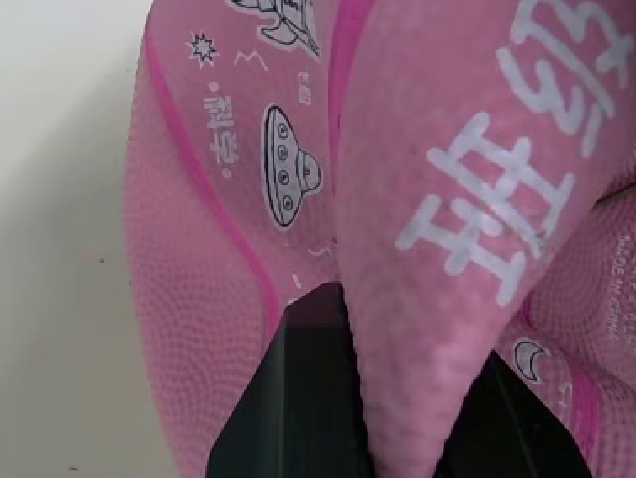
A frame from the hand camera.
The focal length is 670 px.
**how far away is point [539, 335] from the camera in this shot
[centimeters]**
The camera is 12 cm from point [539, 335].

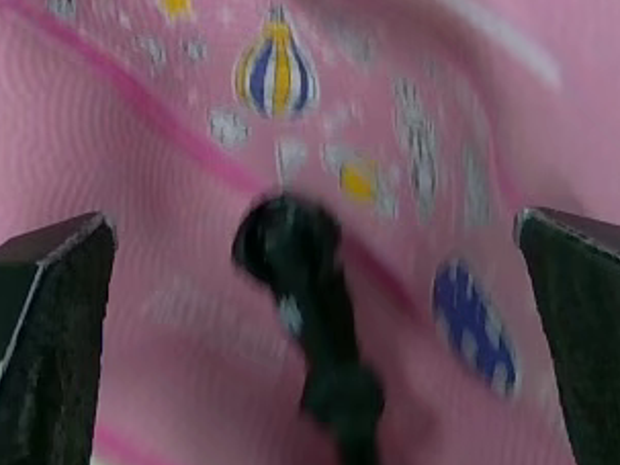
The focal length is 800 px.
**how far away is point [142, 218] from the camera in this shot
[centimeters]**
The camera is 16 cm from point [142, 218].

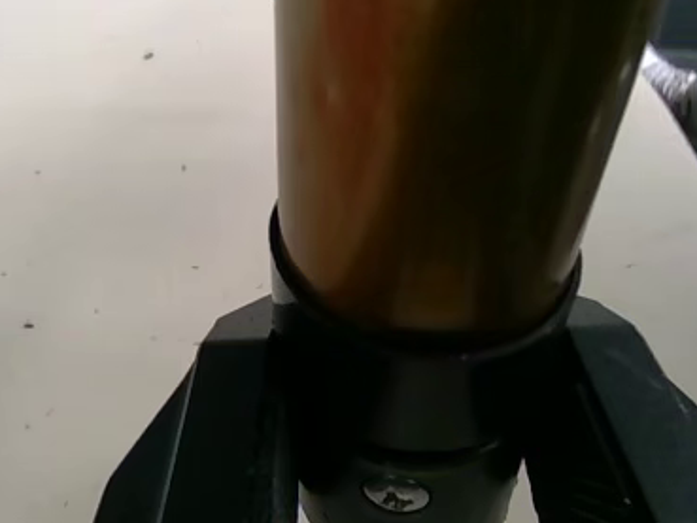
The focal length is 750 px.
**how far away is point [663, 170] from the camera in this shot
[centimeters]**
The camera is 28 cm from point [663, 170].

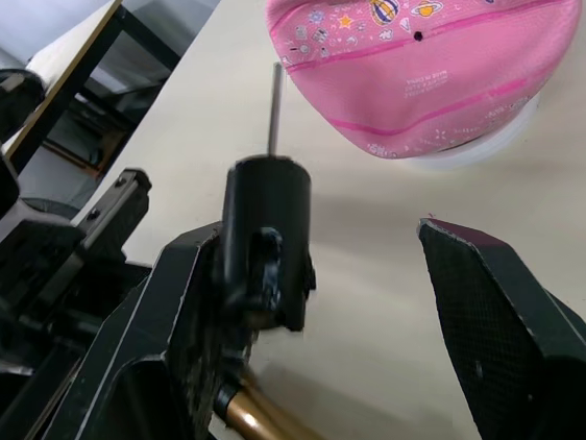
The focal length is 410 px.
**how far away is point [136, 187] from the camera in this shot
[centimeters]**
The camera is 19 cm from point [136, 187].

